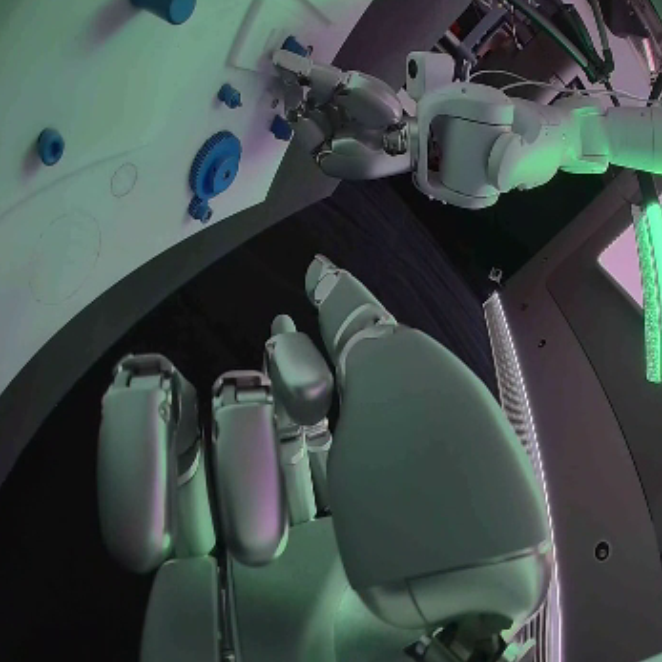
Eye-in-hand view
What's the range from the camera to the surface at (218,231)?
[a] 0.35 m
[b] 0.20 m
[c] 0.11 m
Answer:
[a]
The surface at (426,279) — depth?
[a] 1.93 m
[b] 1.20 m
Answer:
[a]
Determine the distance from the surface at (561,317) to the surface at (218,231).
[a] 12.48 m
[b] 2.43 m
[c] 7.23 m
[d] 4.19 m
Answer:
[b]
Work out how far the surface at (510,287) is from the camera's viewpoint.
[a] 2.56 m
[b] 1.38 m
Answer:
[a]
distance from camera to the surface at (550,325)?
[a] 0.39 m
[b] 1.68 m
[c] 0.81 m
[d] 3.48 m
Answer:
[b]
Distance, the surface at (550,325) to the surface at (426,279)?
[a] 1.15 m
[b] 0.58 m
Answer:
[a]
